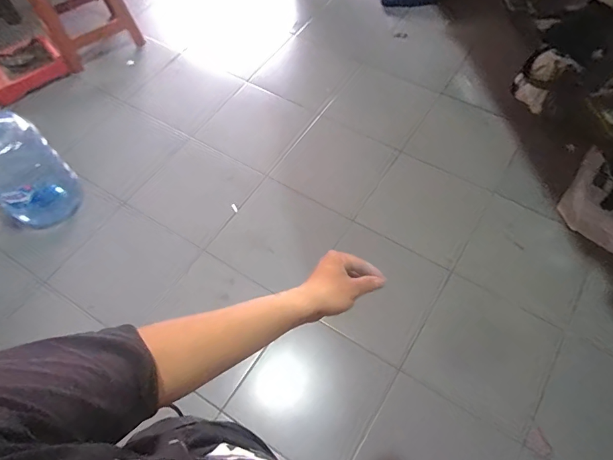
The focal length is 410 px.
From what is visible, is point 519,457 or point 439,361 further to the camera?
point 439,361

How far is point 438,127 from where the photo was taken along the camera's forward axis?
6.116ft

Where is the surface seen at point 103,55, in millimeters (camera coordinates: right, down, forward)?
(-988, -845, 2045)

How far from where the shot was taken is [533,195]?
5.399 feet

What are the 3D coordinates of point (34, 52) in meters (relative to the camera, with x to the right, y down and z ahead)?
(-1.203, -0.782, 1.872)

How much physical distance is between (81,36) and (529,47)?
1.986 meters

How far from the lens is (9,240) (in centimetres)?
151.2

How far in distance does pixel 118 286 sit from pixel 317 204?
80.3cm

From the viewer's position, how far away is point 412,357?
135.4 cm

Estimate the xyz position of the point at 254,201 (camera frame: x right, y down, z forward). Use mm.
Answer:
(-201, -108, 1600)

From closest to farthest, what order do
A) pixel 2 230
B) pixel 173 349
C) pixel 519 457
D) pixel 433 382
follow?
pixel 173 349 → pixel 519 457 → pixel 433 382 → pixel 2 230

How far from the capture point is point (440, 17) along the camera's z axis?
196.1 cm

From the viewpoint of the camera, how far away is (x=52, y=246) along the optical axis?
153.5cm

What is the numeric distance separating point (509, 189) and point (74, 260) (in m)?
1.723

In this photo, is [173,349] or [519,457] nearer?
[173,349]

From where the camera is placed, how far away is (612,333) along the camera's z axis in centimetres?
123.6

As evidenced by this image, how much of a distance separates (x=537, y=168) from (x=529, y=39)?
20.19 inches

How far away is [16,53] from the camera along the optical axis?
6.172 ft

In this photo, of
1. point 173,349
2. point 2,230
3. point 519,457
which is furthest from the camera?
point 2,230

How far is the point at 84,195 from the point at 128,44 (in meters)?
0.914

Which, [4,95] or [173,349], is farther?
[4,95]

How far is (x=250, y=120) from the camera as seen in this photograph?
6.213ft

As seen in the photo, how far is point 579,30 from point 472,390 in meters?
1.356
